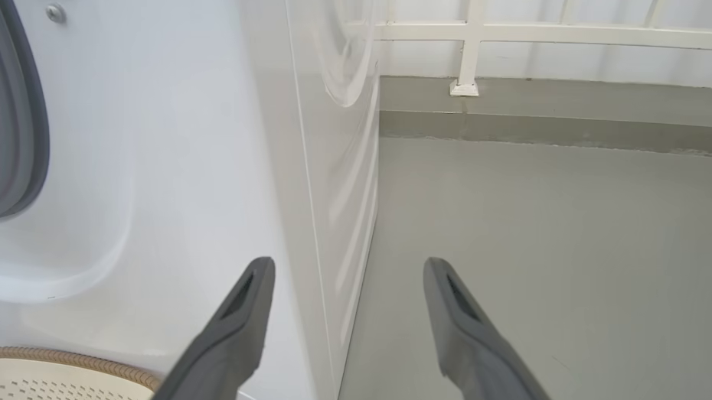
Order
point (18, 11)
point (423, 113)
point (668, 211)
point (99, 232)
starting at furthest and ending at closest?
point (423, 113) → point (668, 211) → point (99, 232) → point (18, 11)

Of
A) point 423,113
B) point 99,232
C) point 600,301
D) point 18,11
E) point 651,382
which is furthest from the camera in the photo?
point 423,113

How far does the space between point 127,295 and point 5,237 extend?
0.126 metres

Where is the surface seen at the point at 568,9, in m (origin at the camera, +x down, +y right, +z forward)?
(-0.425, 0.473, 0.848)

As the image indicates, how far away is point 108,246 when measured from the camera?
25.2 cm

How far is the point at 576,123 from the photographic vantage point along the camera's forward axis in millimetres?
840

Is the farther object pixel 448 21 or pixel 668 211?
pixel 448 21

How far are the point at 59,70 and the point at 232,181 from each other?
10.5 cm

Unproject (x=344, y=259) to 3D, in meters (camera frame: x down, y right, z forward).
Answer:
(0.061, -0.013, 0.380)

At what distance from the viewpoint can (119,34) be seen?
0.138 meters

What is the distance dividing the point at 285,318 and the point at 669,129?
94.3cm

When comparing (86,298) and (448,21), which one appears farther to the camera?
(448,21)

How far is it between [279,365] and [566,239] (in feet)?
1.796

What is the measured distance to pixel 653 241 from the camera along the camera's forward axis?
2.048 feet

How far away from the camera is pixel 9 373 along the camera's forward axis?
1.197 feet

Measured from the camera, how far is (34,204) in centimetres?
24.6

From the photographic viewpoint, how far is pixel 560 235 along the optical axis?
64.4 cm

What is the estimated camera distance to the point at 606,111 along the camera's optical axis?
0.864m

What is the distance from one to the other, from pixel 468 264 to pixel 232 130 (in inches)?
20.44

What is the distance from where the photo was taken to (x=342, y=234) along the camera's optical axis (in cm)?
35.8

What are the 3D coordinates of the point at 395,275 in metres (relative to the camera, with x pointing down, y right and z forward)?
(0.119, 0.061, 0.586)

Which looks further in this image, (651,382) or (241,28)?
(651,382)

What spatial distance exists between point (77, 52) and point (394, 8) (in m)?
0.853
